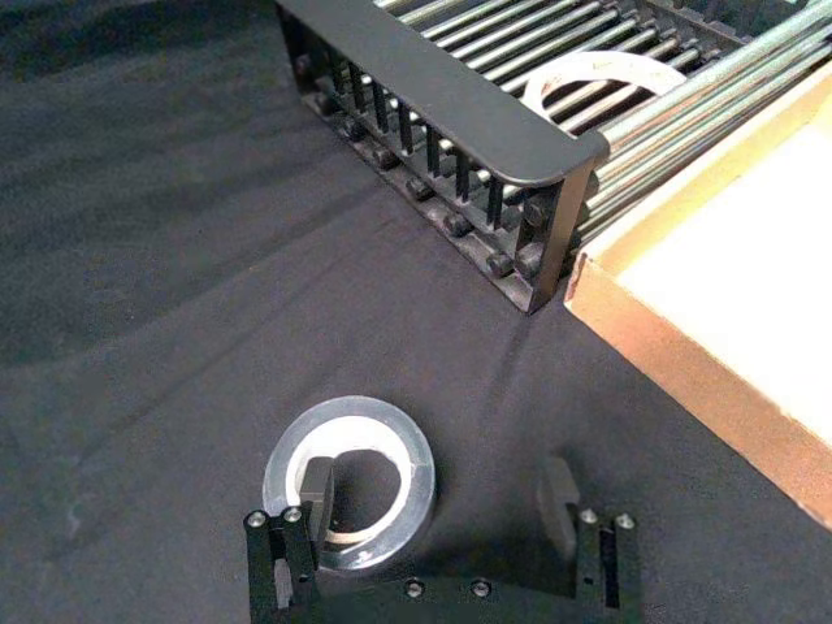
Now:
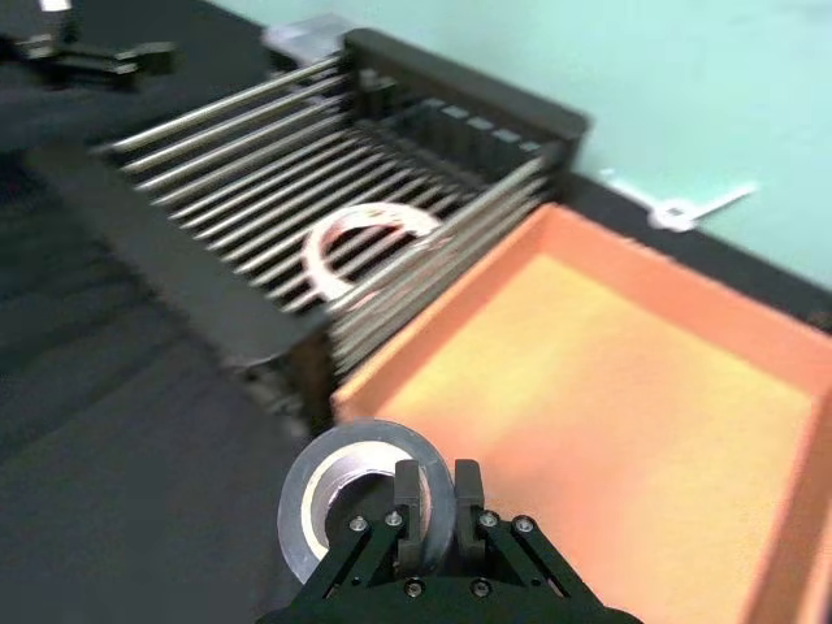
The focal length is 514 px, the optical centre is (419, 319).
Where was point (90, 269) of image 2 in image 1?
[286, 113]
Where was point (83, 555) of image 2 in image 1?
[297, 385]
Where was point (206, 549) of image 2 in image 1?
[418, 399]
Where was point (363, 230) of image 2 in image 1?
[586, 84]
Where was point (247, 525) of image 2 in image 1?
[461, 383]
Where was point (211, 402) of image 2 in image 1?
[416, 254]
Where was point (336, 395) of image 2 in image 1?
[580, 252]
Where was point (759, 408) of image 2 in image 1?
out of view
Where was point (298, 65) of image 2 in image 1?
out of view
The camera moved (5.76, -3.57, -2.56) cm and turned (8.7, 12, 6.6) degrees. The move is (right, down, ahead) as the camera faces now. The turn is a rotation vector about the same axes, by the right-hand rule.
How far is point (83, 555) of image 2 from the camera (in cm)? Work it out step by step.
Same point in image 1: (297, 385)
Lens distortion: small
With the camera's turn undone = (297, 385) rotated by (-8.7, -12, -6.6) degrees = (183, 497)
Shift in x = 183 - 83 = 100 px
Pixels from centre = 183 - 419 = -236 px
Depth = (focal length × move right - pixels from centre × move ahead) / shift = (514 × 5.76 - (-236) × (-2.56)) / 100 = (2960.64 - 604.16) / 100 = 2356.48 / 100 = 23.6 cm
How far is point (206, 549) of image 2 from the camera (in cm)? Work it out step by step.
Same point in image 1: (418, 399)
Lens distortion: small
With the camera's turn undone = (418, 399) rotated by (-8.7, -12, -6.6) degrees = (321, 490)
Shift in x = 321 - 206 = 115 px
Pixels from centre = 321 - 419 = -98 px
Depth = (focal length × move right - pixels from centre × move ahead) / shift = (514 × 5.76 - (-98) × (-2.56)) / 115 = (2960.64 - 250.88) / 115 = 2709.76 / 115 = 23.6 cm
